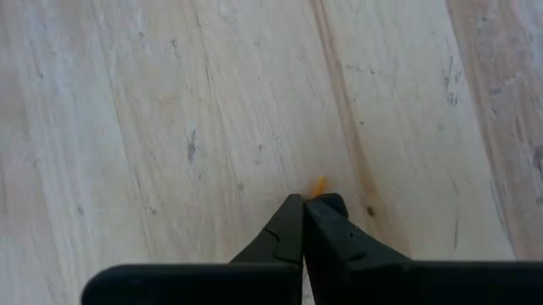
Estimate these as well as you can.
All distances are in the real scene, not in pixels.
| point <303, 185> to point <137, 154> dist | 7cm. |
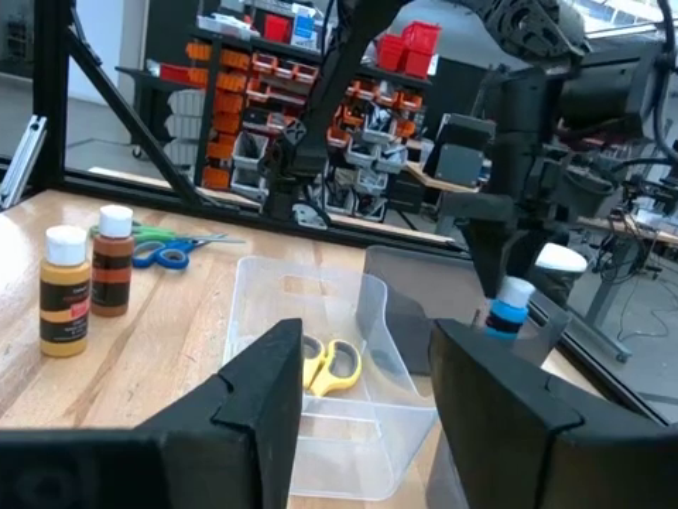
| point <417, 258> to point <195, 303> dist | 25cm. |
